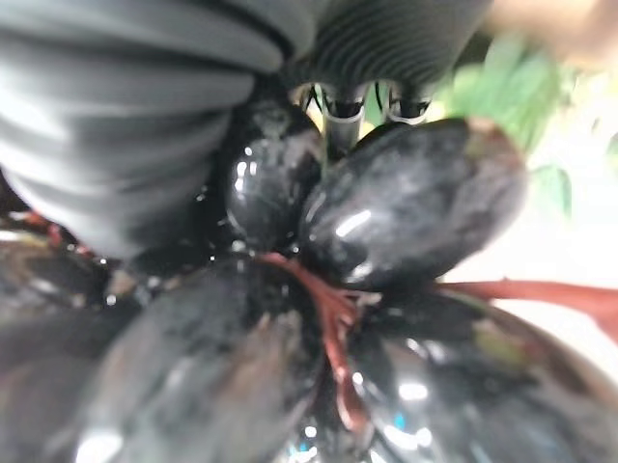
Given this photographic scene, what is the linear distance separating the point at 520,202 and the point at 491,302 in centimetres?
2.2

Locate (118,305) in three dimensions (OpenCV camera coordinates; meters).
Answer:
(-0.036, 0.012, 0.062)

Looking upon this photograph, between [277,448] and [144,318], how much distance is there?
32 mm

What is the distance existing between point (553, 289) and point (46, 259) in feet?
0.353

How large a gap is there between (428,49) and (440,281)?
5.0 centimetres

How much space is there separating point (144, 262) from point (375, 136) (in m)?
0.062

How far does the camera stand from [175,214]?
0.208 feet

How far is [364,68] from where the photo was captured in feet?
0.217

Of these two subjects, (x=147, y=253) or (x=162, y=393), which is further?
(x=147, y=253)

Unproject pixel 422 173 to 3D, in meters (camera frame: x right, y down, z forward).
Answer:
(0.021, -0.012, 0.050)

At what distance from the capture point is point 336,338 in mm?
63

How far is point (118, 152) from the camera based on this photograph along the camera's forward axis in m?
0.047

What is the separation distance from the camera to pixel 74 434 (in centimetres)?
4.4

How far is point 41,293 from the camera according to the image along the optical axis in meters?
0.062

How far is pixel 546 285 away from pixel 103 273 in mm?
97

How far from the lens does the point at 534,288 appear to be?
0.213 ft

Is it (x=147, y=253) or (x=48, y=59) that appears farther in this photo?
(x=147, y=253)

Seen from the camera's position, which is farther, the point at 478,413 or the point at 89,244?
the point at 89,244

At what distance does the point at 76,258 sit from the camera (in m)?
0.069

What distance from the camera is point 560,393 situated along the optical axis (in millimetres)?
44

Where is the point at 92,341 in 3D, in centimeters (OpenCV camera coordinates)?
(-3.6, 1.7, 5.5)
